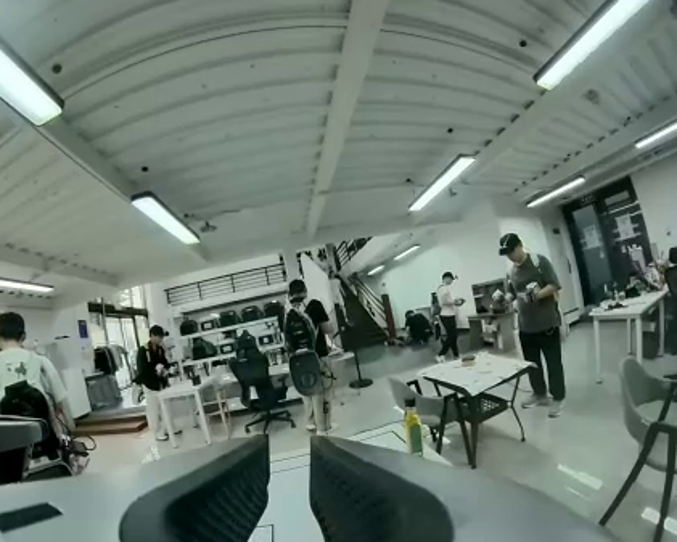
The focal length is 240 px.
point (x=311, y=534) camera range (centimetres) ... 37.3
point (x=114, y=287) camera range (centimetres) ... 343.0
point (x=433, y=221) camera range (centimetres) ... 515.1
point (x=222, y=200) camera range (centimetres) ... 283.1
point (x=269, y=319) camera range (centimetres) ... 362.4
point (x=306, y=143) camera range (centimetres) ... 238.8
